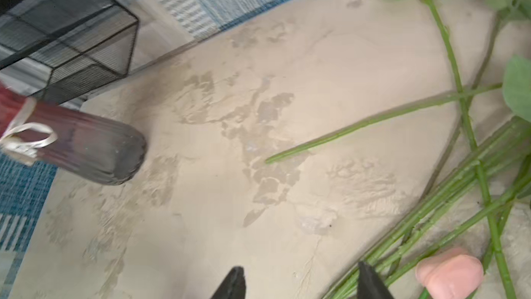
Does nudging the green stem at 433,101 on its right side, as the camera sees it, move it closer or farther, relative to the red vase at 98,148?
Closer.
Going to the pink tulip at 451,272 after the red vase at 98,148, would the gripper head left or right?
Right.
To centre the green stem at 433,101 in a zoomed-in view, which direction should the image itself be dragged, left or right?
Left.
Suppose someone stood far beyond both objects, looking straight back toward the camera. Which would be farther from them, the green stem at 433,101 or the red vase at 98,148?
The green stem.
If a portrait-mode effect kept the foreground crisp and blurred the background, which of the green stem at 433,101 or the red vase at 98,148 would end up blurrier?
The red vase.
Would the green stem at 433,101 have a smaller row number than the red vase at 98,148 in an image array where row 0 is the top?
Yes.
